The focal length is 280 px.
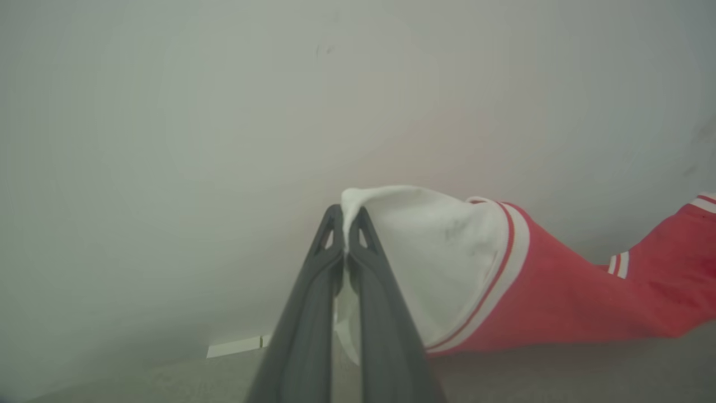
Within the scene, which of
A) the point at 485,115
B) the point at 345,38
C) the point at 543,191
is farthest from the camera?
the point at 543,191

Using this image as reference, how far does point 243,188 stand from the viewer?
0.343 meters

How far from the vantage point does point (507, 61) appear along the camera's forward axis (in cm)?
32.2

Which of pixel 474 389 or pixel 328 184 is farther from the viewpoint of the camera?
pixel 328 184

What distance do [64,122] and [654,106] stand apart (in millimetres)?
772

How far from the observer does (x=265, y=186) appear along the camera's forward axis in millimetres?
346

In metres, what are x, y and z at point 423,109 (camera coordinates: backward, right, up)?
(-0.333, 0.083, 0.102)

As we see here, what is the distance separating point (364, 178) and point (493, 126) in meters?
0.183

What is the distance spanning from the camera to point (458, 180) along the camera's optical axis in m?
0.383

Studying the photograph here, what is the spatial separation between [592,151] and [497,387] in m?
0.372

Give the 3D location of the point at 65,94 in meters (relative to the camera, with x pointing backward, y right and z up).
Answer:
(-0.269, -0.306, 0.104)

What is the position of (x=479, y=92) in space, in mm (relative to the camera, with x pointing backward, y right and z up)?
(-333, 152, 125)

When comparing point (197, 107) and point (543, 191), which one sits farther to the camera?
point (543, 191)

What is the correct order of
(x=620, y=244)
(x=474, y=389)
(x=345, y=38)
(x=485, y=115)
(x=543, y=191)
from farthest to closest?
1. (x=620, y=244)
2. (x=543, y=191)
3. (x=485, y=115)
4. (x=345, y=38)
5. (x=474, y=389)

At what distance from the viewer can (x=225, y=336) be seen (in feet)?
1.466

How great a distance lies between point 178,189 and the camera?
331 mm

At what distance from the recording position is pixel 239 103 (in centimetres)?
30.0

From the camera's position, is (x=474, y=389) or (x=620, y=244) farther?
(x=620, y=244)

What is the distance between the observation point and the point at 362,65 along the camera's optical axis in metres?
0.301

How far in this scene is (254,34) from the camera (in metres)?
0.274

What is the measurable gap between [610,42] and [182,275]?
2.153 ft

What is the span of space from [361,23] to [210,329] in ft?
1.623

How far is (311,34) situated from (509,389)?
37.6cm
